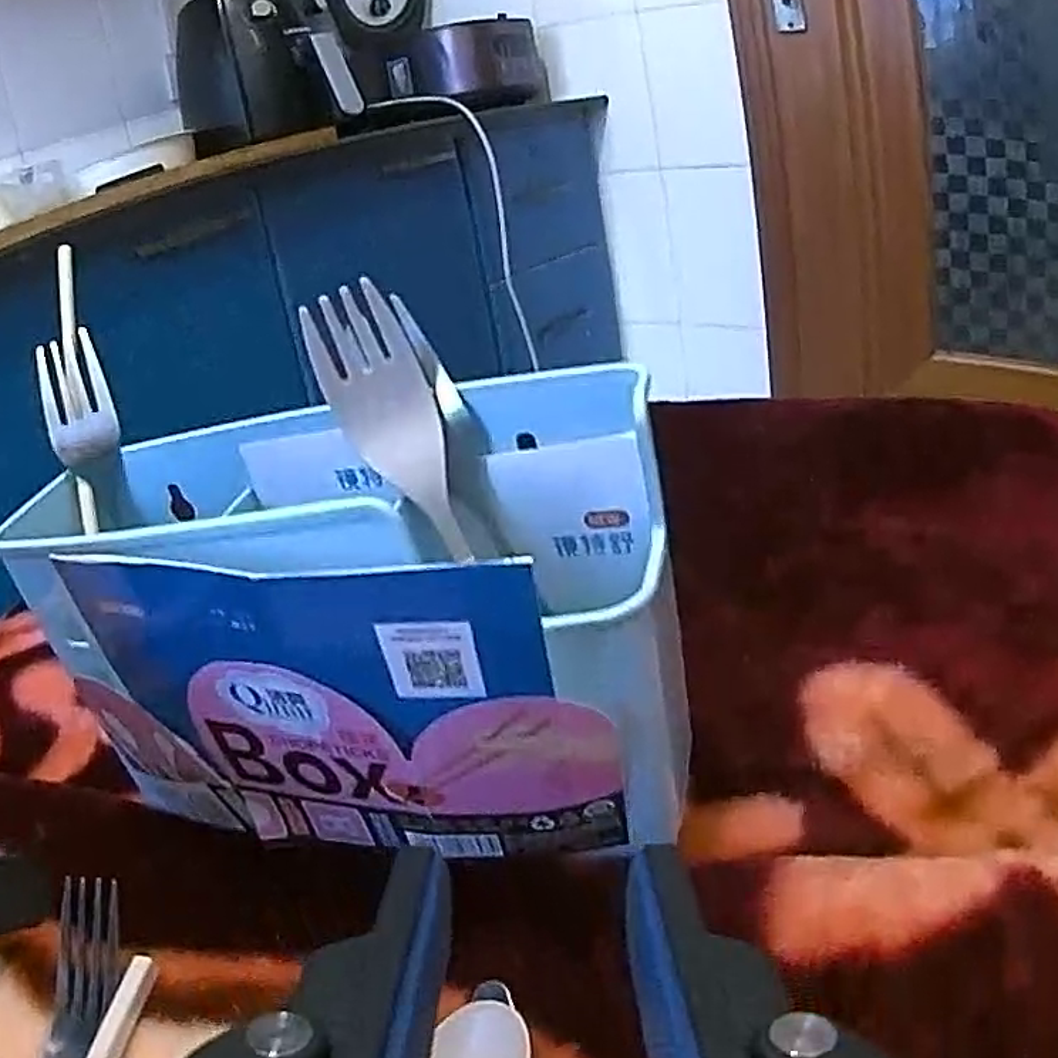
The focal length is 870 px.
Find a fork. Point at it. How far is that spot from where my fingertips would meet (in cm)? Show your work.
Where the fingertips would meet: at (538, 890), depth: about 12.9 cm
Fork: at (374, 384), depth: about 21.9 cm
Ahead = object depth - fingertip depth = 21.9 - 12.9 = 9.0 cm
Right of the fingertips: about -4.2 cm
Down from the fingertips: about -10.6 cm
Total distance = sqrt(ahead^2 + right^2 + down^2) = sqrt(9.0^2 + (-4.2)^2 + (-10.6)^2) = 14.5 cm
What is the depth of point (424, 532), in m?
0.229
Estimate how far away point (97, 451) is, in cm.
25.8
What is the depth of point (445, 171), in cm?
108.5
